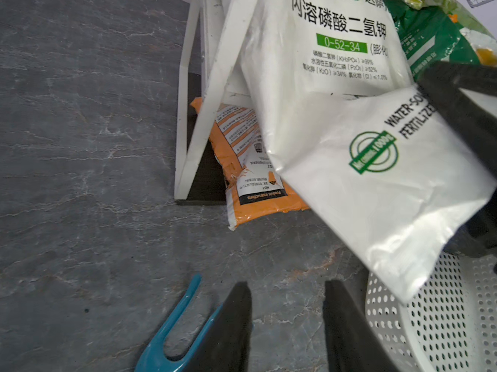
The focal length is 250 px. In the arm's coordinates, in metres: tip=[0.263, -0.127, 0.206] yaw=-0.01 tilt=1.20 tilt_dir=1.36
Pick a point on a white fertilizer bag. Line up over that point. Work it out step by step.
White fertilizer bag: at (372, 158)
Going straight down, the gripper lands at: (189, 340)
Error right in the image ~ 0.018 m
Error up in the image ~ 0.039 m
Image right, in the arm's axes = (cos(yaw), sin(yaw)) = (cos(-0.01), sin(-0.01)) = (1.000, -0.010)
Image up, in the arm's axes = (-sin(yaw), cos(yaw)) = (0.010, 1.000)
Move = error right * image right + error up * image up = 0.018 * (1.000, -0.010) + 0.039 * (0.010, 1.000) = (0.018, 0.039) m
Goal = tip + move = (0.263, -0.127) + (0.018, 0.039) = (0.281, -0.088) m
Length of the move = sqrt(0.018**2 + 0.039**2) = 0.043 m
Lined up before the move (within 0.02 m)? 0.043 >= 0.02, so no
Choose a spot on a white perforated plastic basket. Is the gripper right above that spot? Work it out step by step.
White perforated plastic basket: at (468, 328)
Going straight down, the gripper lands at: (189, 340)
Error right in the image ~ 0.401 m
Error up in the image ~ 0.024 m
Image right, in the arm's axes = (cos(yaw), sin(yaw)) = (cos(-0.01), sin(-0.01)) = (1.000, -0.010)
Image up, in the arm's axes = (-sin(yaw), cos(yaw)) = (0.010, 1.000)
Move = error right * image right + error up * image up = 0.401 * (1.000, -0.010) + 0.024 * (0.010, 1.000) = (0.401, 0.020) m
Goal = tip + move = (0.263, -0.127) + (0.401, 0.020) = (0.664, -0.107) m
Length of the move = sqrt(0.401**2 + 0.020**2) = 0.401 m
Lined up (within 0.02 m)? 0.401 >= 0.02, so no
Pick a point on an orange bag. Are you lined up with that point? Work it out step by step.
Orange bag: at (258, 195)
Going straight down, the gripper lands at: (189, 340)
Error right in the image ~ 0.029 m
Error up in the image ~ 0.109 m
Image right, in the arm's axes = (cos(yaw), sin(yaw)) = (cos(-0.01), sin(-0.01)) = (1.000, -0.010)
Image up, in the arm's axes = (-sin(yaw), cos(yaw)) = (0.010, 1.000)
Move = error right * image right + error up * image up = 0.029 * (1.000, -0.010) + 0.109 * (0.010, 1.000) = (0.030, 0.109) m
Goal = tip + move = (0.263, -0.127) + (0.030, 0.109) = (0.293, -0.018) m
Length of the move = sqrt(0.030**2 + 0.109**2) = 0.113 m
Lined up (within 0.02 m)? 0.113 >= 0.02, so no
